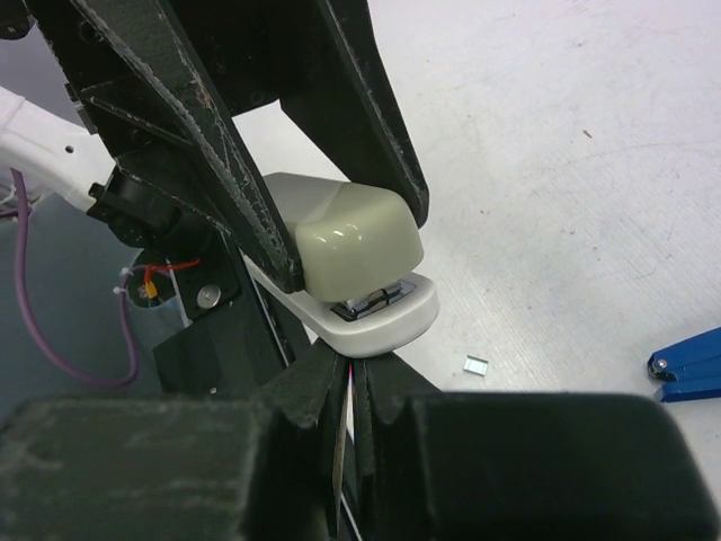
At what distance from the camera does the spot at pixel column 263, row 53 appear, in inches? Roughly 5.4 inches from the viewpoint.
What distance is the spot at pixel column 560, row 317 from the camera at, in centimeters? Somewhere near 37.8 centimeters.
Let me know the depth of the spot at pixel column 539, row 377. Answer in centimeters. Somewhere near 36.5 centimeters.
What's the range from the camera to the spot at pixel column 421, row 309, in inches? I'd say 4.2 inches.
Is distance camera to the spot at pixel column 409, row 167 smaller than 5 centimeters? no
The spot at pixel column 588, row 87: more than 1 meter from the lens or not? no
